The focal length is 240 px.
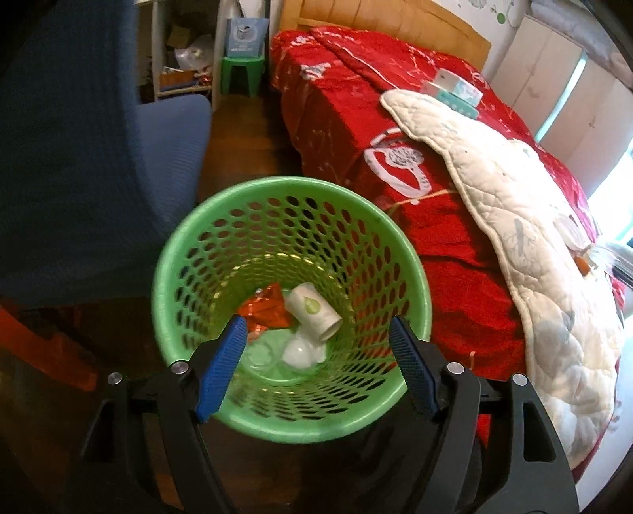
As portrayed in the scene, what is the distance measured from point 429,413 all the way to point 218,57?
1557mm

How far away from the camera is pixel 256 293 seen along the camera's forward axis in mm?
416

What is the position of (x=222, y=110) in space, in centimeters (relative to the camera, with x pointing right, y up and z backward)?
(-55.8, 84.2, -116.3)

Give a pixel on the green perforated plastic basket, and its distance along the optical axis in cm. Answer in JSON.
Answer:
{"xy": [222, 222], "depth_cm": 25.9}

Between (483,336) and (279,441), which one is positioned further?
(483,336)

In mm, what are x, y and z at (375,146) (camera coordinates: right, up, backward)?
(99, 189, -389)

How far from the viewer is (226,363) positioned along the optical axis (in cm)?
8.6

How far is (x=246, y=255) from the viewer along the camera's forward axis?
34.2 cm

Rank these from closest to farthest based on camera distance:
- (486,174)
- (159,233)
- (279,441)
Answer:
(279,441), (159,233), (486,174)

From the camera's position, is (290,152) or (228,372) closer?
(228,372)

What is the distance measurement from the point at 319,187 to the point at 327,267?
0.151m

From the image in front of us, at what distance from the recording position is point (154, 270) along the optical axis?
0.755ft

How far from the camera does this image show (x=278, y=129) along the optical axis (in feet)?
3.722

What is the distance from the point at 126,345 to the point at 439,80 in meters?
1.115

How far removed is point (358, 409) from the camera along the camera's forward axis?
17.8cm

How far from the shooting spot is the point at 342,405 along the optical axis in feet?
0.655

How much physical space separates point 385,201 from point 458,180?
115mm

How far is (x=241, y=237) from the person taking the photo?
304 mm

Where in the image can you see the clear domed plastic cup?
[609,259]
